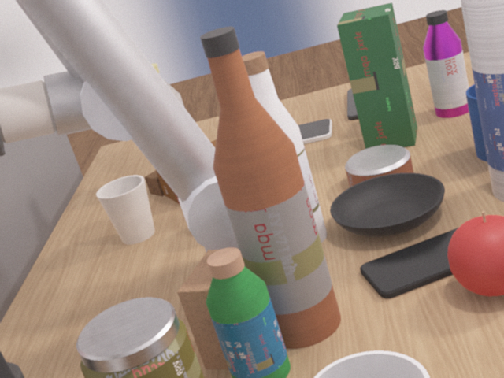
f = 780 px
1. What's the distance to the bottle @ <268, 201> from the camera position (mm)? Just the number.
674
2. What's the distance to the point at <54, 22> from the camera position (mm)? Just the number.
695
3. What's the distance to the bowl @ <388, 204> from the camera position (mm)? Just the number.
942
4. What's the distance to the can @ <378, 163> from the camera position (mm)? Just the number.
984
5. What's the distance to the jar @ <138, 342> from the camera position (mm)? Just the number.
568
6. What's the distance to the point at <361, 157> from the camera position (mm)? Just the number.
1015
7. how far away is the point at <76, 109> from the camera in this shot
[mm] Just the number.
750
8. Tell me which of the point at <138, 195> and the point at <250, 236> is more distant from the lens.
point at <138, 195>
